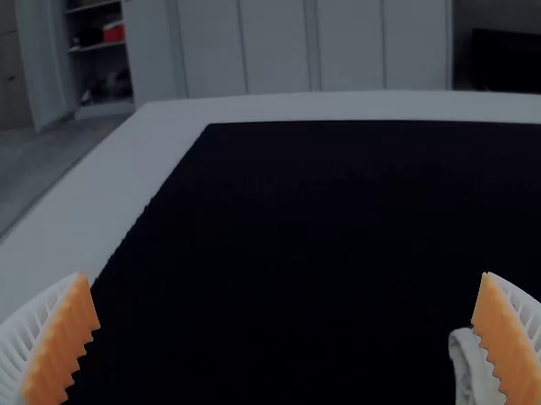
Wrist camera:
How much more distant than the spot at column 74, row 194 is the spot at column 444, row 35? 2.48 m.
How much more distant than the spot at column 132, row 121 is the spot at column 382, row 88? 2.44 m.
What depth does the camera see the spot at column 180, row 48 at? 3.56 m.
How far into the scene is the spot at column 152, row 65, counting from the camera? 3.39 m.
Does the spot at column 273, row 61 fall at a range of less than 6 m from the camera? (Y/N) Y.
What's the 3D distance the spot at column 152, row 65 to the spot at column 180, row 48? 0.29 m.
